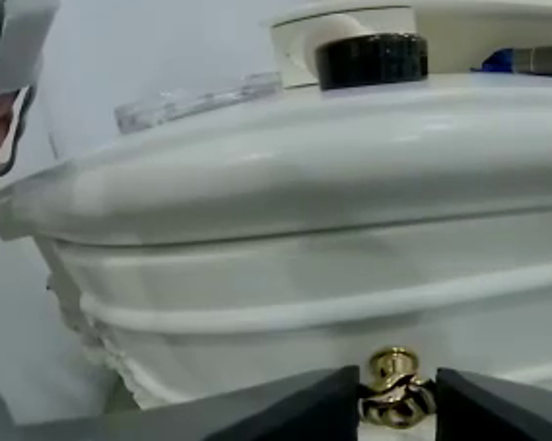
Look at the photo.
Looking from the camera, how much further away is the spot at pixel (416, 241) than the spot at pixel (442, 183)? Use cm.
2.1cm
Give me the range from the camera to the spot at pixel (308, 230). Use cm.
8.6cm
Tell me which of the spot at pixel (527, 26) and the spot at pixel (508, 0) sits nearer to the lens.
The spot at pixel (508, 0)
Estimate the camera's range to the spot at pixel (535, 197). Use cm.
5.9cm
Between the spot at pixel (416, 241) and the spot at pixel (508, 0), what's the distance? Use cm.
34.1cm
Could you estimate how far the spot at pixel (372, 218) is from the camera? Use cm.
8.0cm
